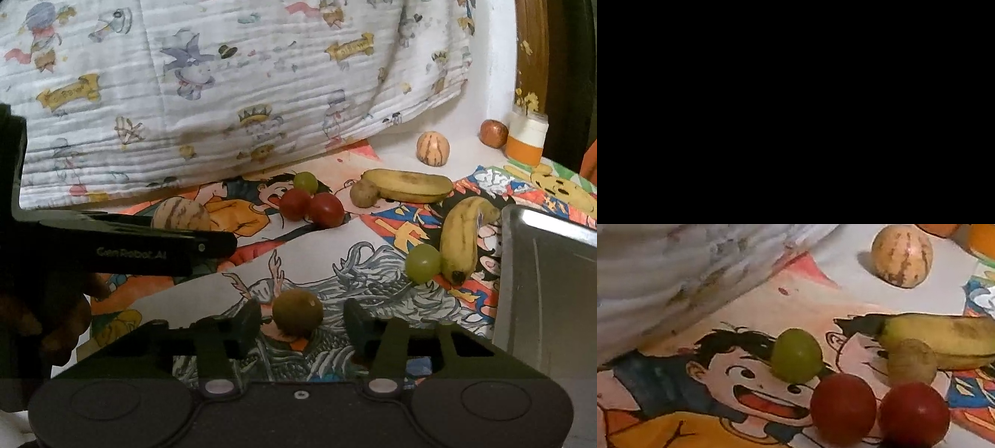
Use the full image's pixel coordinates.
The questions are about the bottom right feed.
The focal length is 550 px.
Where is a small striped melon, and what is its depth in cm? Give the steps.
Location: (903, 255)
Endpoints: (874, 236), (929, 271)
Apparent span = √((929 - 874)² + (271 - 236)²) = 65 px
True span ≈ 5.3 cm
Depth = focal length × true span / apparent span = 550 × 5.3 / 65 = 44.8 cm
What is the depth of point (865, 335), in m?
0.338
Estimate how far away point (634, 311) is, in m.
0.198
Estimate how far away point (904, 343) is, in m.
0.278
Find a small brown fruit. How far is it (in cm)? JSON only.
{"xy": [911, 363], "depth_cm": 27.0}
